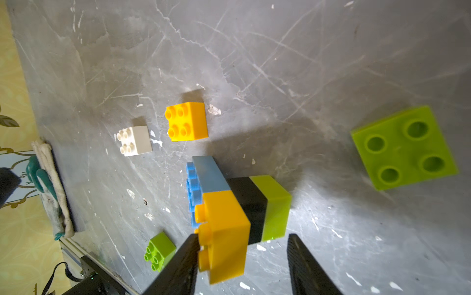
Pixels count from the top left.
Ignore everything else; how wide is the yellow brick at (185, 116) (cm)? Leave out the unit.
4

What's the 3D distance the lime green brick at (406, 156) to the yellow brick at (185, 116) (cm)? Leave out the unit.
15

